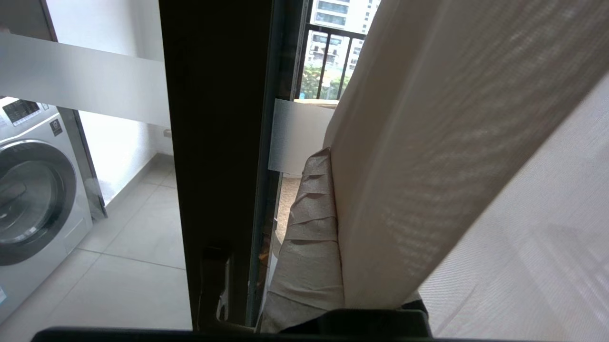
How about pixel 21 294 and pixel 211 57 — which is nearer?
pixel 211 57

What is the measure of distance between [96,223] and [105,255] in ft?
0.732

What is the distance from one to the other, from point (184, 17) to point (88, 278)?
1.607 m

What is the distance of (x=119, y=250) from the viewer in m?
1.547

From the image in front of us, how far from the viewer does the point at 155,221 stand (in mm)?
1726

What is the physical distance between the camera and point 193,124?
0.276 meters

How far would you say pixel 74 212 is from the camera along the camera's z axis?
1424 millimetres

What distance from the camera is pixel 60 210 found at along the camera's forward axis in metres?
1.311

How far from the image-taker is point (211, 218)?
33.3 cm

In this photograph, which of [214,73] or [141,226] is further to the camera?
[141,226]

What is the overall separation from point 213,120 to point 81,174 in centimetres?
149.8

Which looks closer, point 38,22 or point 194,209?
point 194,209

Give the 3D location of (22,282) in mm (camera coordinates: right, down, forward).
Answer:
(-1123, 429, 1225)

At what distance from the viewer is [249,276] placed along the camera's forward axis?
1.247ft

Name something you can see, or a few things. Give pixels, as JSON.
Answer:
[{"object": "beige curtains", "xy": [428, 143]}]

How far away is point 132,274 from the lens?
1457 millimetres

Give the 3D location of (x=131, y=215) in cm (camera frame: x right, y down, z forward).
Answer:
(-97.5, 22.9, 173.0)

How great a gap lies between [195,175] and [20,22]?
1360mm
